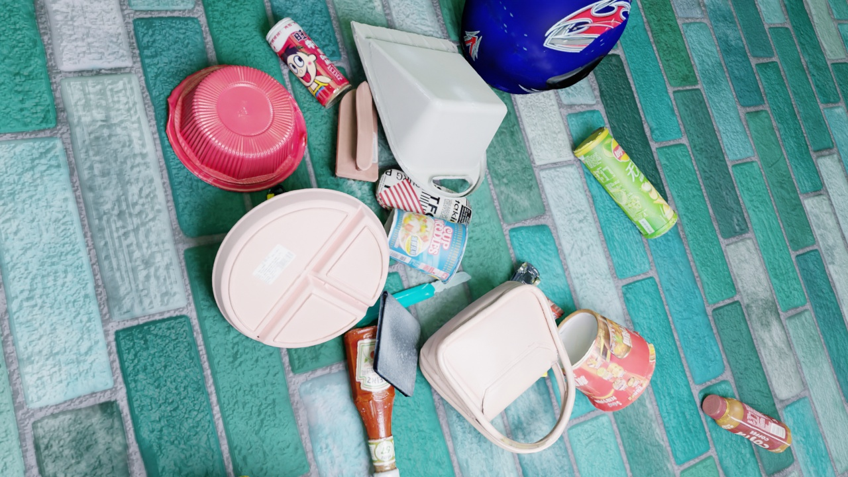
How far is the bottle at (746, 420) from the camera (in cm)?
109.8
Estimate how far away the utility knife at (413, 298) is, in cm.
90.3
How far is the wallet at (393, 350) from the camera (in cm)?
83.4
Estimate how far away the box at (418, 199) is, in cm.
93.4
